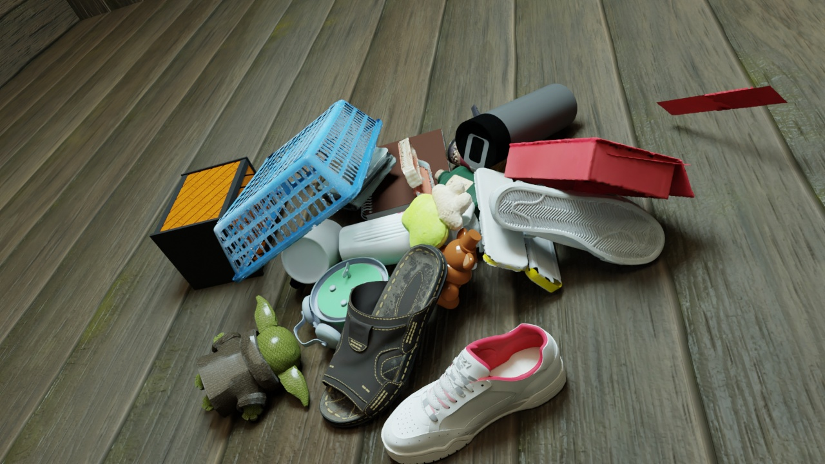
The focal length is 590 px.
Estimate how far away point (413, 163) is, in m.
0.975
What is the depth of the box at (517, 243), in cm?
85.7
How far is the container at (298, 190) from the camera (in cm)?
100.0
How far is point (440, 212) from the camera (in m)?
0.808
